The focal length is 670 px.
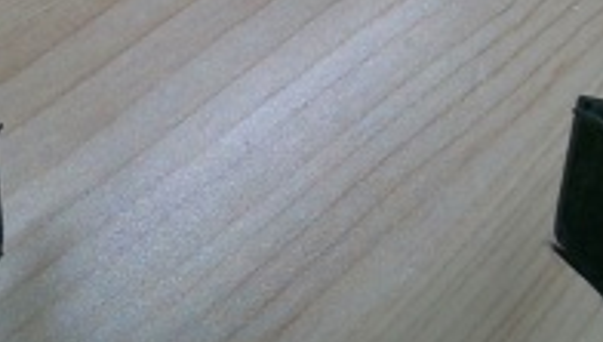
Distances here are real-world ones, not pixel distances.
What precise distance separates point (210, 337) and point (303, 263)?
22mm

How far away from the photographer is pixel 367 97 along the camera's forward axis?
5.80 inches

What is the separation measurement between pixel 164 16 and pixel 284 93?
32 mm

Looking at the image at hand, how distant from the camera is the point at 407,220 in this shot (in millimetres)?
140

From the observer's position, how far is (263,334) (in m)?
0.13

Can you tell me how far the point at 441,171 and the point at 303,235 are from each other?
33mm

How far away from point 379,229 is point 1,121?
7.9cm

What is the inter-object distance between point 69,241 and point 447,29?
0.10 metres

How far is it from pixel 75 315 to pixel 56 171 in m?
0.03

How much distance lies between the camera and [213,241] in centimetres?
13.0

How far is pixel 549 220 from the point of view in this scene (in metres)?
0.15

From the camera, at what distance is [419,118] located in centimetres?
14.8

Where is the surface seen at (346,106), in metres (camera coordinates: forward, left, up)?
(0.146, -0.009, 0.014)

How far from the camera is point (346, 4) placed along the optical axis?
0.15m

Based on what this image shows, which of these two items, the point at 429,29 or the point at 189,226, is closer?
the point at 189,226

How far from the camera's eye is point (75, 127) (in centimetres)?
13.1

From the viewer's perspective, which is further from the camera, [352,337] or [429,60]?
[429,60]

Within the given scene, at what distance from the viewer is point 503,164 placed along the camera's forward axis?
0.489 feet

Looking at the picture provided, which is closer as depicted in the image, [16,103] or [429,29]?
[16,103]

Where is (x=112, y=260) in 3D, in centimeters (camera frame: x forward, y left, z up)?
(12.5, 3.6, -1.7)

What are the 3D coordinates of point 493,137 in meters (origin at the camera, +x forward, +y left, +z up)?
(0.151, -0.041, 0.008)
